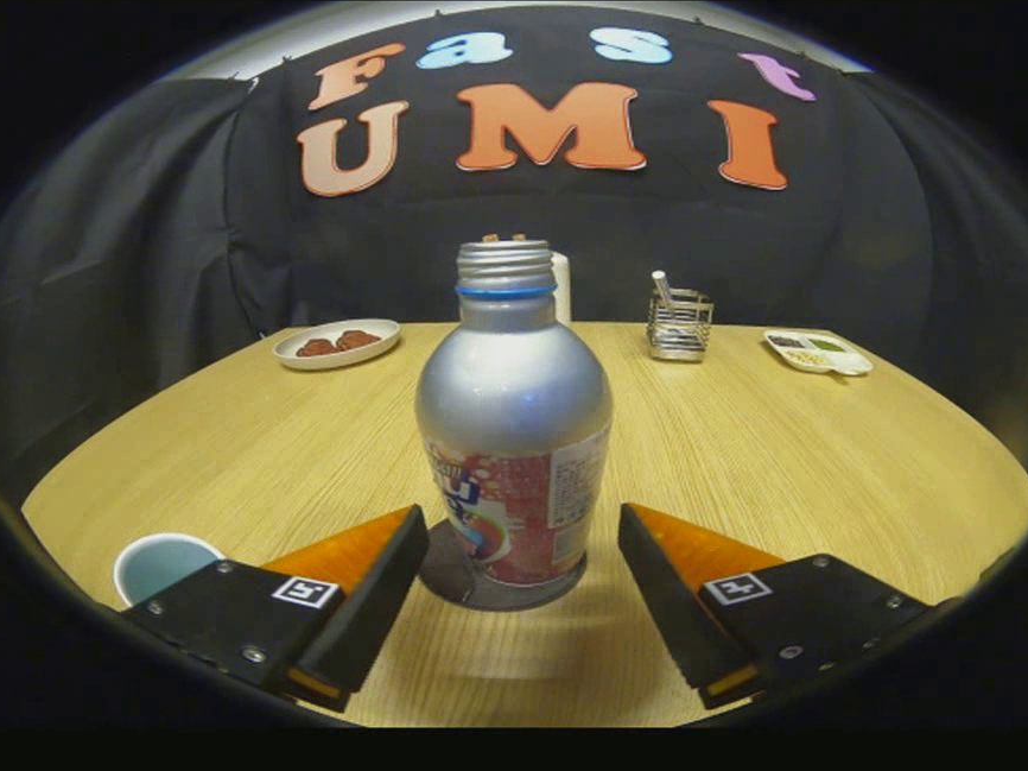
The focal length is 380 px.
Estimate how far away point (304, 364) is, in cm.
51.6
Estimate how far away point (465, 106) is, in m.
0.636
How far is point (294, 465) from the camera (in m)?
0.293
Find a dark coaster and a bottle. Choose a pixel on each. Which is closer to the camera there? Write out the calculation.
Dark coaster: pixel (454, 579), depth ≈ 18.3 cm
Bottle: pixel (513, 424), depth ≈ 11.4 cm
Compare the depths: 11.4 < 18.3
Answer: bottle
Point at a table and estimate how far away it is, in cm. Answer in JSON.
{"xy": [810, 472], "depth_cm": 23.7}
